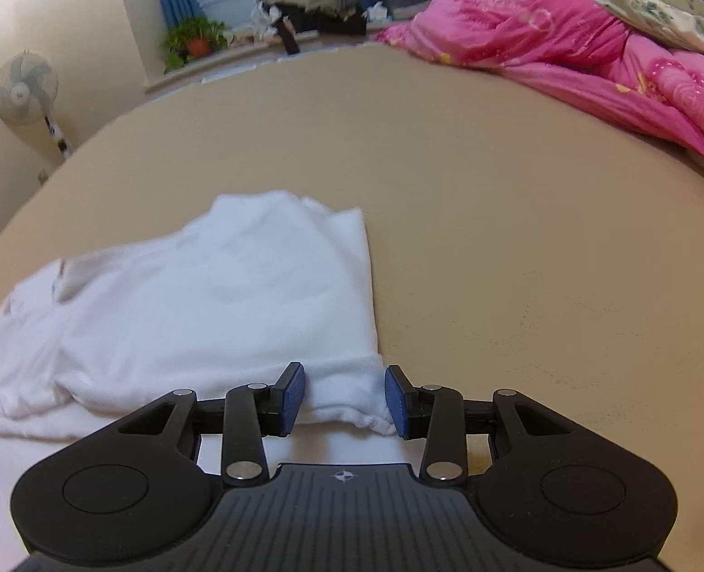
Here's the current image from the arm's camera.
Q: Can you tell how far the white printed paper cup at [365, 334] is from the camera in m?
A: not in this picture
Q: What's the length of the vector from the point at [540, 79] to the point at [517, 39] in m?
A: 0.112 meters
